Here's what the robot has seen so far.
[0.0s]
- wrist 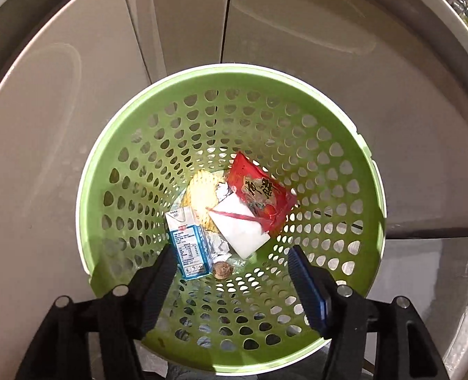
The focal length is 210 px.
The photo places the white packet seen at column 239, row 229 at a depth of 13 inches.
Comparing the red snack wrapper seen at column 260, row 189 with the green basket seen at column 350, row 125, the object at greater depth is the red snack wrapper.
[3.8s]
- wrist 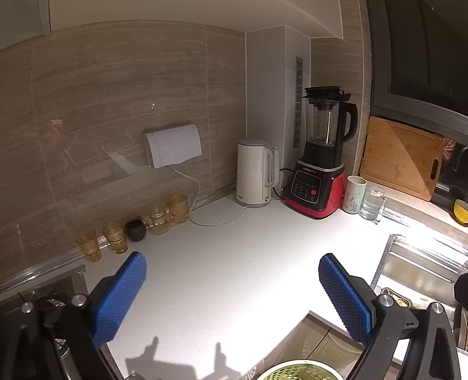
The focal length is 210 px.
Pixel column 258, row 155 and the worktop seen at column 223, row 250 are 14 inches apart.
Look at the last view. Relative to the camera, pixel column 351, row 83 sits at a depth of 27 inches.
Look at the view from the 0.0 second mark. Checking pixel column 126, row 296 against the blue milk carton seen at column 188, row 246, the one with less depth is pixel column 126, row 296.
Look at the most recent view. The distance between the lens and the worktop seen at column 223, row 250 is 24 inches.
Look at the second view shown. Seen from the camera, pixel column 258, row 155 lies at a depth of 30 inches.
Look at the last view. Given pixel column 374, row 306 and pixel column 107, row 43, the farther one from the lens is pixel column 107, row 43.
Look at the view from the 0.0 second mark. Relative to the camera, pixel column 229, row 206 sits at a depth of 13 inches.
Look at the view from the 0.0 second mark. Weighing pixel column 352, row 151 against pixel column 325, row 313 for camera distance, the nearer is pixel column 325, row 313.
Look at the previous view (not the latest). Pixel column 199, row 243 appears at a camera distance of 12 inches.
